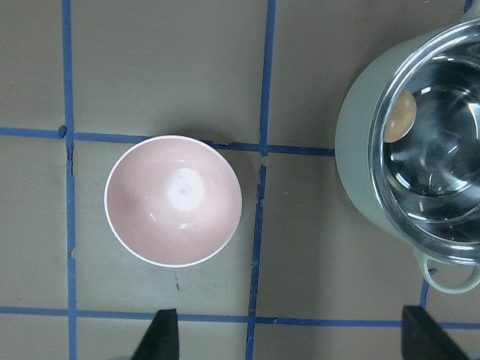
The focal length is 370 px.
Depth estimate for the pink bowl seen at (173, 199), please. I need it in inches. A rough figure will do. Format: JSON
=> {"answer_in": 18}
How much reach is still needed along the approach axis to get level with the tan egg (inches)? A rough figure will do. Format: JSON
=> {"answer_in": 10}
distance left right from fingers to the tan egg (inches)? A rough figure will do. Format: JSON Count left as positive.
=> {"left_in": -6}
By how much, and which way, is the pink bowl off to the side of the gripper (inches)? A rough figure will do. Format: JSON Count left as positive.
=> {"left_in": 5}
